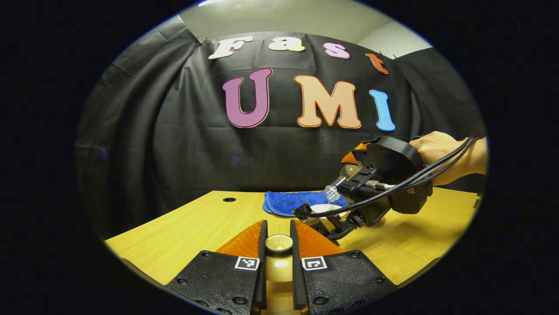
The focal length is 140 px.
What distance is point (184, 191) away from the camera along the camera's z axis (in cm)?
58.3

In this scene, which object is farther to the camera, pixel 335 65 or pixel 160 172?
pixel 335 65

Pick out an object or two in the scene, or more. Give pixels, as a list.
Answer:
- teacup lid [279, 243]
- bottle [330, 192]

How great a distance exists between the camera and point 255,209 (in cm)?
41.7

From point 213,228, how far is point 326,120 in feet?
2.120

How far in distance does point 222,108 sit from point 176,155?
1.151 feet

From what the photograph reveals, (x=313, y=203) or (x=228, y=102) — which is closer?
(x=313, y=203)

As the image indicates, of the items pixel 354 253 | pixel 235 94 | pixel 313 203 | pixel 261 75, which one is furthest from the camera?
pixel 235 94

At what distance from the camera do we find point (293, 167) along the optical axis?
63.0 centimetres

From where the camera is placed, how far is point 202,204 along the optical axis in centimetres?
42.9

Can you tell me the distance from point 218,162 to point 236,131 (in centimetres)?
18.8

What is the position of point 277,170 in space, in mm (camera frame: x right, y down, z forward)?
(-5, 47, 632)

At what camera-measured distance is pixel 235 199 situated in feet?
1.729

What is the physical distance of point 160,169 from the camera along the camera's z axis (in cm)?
51.5

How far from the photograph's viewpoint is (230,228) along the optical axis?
0.280 meters

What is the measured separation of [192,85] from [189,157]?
470 mm

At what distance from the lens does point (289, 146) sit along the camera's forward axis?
2.033 ft

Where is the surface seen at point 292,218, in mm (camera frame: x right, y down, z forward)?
(37, 173, 343)
